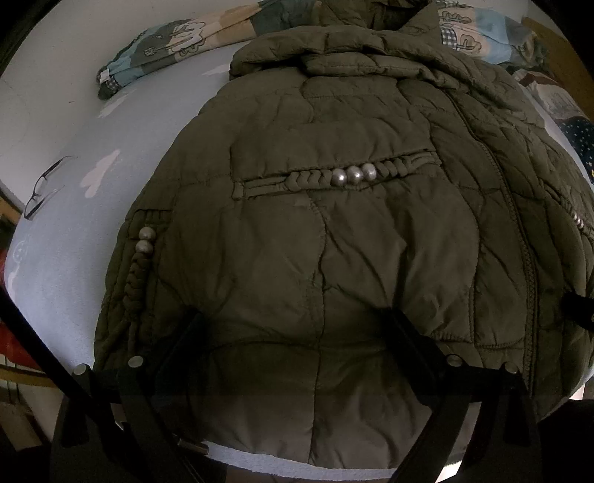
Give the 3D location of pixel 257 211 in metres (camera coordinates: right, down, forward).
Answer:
(-0.022, -0.021, 0.128)

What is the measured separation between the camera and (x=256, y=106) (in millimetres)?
172

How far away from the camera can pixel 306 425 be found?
0.272ft

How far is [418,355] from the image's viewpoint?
0.070 metres

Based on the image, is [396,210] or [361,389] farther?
[396,210]

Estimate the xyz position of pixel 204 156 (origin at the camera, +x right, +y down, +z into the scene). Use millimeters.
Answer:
(-68, -68, 149)

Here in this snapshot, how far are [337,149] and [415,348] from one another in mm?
121

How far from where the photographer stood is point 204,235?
124 mm

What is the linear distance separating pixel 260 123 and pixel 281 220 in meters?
0.091

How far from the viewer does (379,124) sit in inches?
5.73

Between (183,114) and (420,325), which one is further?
(183,114)

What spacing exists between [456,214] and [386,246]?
5.2 cm

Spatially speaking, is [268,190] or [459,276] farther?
[268,190]

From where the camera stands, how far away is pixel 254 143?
14.7 centimetres

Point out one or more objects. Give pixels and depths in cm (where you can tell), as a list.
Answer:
- light blue bed sheet (74, 260)
- olive quilted puffer jacket (334, 241): 11.4 cm
- patchwork quilt (167, 44)

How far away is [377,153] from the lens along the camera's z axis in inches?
5.18

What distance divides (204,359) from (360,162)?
0.143 m

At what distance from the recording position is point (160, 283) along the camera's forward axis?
0.393 feet
